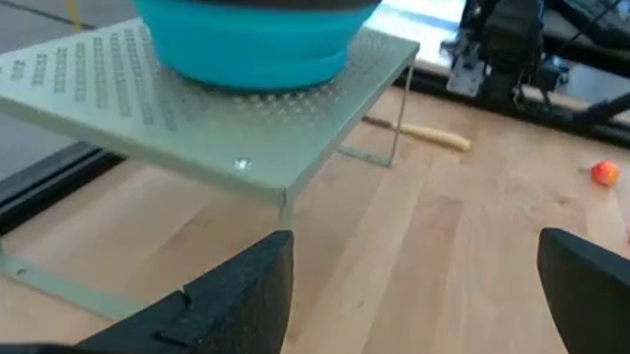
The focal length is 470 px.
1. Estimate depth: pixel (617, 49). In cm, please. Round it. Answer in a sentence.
Relative to the camera, pixel (617, 49) sits at a depth of 97 cm.
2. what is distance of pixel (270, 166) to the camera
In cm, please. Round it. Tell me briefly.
Measured from the camera, pixel (270, 166) is 25 cm away.
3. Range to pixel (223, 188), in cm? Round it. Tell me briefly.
In camera coordinates, pixel (223, 188) has a depth of 25 cm.
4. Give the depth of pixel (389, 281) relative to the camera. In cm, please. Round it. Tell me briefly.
Looking through the camera, pixel (389, 281) is about 40 cm away.
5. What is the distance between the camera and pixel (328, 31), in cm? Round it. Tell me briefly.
The camera sees pixel (328, 31) at a depth of 29 cm.
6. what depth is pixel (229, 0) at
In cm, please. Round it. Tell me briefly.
The camera's distance to pixel (229, 0) comes out to 25 cm.
